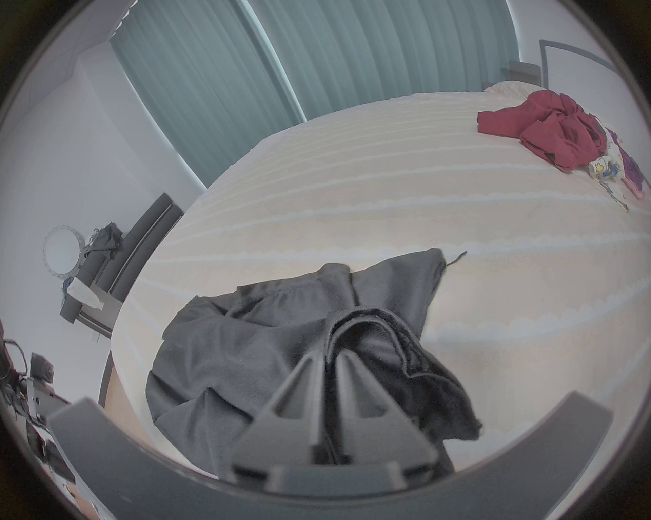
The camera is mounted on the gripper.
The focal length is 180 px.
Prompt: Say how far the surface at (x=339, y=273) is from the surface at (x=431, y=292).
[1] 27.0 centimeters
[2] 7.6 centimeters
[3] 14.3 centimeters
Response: [2]

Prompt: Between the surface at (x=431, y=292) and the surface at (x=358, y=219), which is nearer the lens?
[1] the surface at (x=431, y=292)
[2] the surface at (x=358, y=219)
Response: [1]

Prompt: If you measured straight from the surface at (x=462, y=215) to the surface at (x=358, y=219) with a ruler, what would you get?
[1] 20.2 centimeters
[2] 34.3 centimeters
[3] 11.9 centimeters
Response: [3]

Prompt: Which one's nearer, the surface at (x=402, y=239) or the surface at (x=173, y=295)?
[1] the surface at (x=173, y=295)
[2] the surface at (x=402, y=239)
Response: [2]

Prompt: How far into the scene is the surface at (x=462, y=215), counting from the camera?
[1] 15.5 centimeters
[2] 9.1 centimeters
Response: [1]

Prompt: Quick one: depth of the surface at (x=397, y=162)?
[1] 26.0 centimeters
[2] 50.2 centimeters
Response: [1]

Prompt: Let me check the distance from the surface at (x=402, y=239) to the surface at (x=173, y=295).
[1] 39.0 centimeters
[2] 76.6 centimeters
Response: [1]

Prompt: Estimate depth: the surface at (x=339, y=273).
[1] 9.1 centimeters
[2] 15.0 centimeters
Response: [2]

